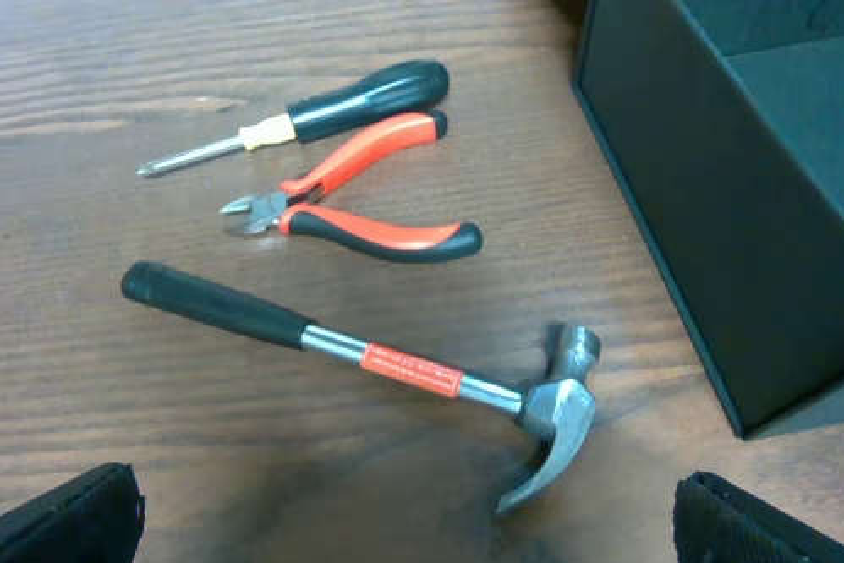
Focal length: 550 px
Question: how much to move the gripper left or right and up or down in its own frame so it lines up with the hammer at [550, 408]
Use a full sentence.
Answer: In gripper coordinates, pointing the fingers straight at the hammer at [550, 408] calls for a shift of 0.045 meters right and 0.033 meters down.

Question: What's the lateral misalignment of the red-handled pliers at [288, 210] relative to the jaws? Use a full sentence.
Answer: Taken left-right from the claw, the red-handled pliers at [288, 210] are located 0.050 meters left.

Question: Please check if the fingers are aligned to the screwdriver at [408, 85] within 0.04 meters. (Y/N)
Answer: N

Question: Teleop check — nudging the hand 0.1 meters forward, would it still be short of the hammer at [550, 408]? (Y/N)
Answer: N

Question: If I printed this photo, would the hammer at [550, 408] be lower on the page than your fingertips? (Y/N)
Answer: N.

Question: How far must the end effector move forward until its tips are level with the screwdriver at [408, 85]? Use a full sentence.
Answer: Moving straight along its axis, the tool tip reaches the level of the screwdriver at [408, 85] after 0.199 meters.

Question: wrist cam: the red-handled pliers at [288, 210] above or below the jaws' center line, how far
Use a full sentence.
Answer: The TCP, moving up or down in the tool frame to center on the red-handled pliers at [288, 210], needs to go 0.007 meters up.

